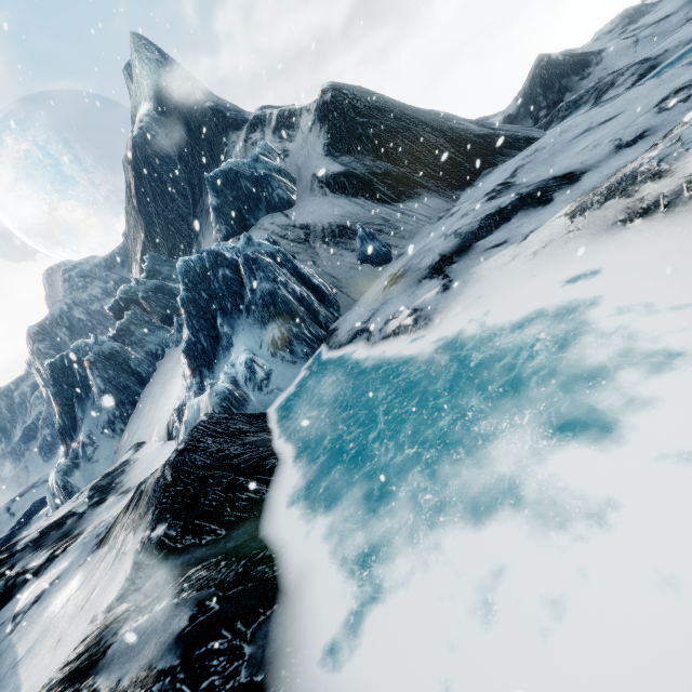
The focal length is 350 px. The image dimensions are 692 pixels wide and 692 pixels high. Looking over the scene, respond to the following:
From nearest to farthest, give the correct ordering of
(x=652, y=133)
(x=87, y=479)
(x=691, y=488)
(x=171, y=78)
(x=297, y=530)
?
(x=691, y=488) → (x=297, y=530) → (x=652, y=133) → (x=87, y=479) → (x=171, y=78)

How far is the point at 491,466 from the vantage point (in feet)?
12.6

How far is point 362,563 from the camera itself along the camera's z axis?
3.80 metres

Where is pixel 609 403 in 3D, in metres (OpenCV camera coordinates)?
(2.68, 0.59, 3.53)

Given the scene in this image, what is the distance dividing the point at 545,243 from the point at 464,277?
1845 millimetres

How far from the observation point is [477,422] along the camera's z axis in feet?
15.0

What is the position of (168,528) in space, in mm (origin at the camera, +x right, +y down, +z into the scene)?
(-2865, 2935, 5574)

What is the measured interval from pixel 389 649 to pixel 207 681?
1719mm

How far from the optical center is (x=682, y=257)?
426cm

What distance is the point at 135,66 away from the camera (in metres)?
40.2

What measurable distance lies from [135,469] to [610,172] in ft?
59.7

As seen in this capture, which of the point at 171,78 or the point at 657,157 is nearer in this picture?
the point at 657,157

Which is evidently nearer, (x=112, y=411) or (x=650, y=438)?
(x=650, y=438)

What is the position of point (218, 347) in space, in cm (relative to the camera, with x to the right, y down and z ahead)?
(-511, 7, 1391)

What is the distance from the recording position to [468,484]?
383 centimetres

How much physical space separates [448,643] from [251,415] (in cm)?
754

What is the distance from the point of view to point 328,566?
398cm

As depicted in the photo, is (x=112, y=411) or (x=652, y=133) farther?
(x=112, y=411)

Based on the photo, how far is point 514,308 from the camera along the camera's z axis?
5.98 m

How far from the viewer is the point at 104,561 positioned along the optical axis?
6613mm

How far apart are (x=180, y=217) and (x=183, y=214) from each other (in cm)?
44

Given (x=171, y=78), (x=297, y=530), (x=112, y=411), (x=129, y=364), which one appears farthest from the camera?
(x=171, y=78)

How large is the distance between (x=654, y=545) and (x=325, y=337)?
1091 cm
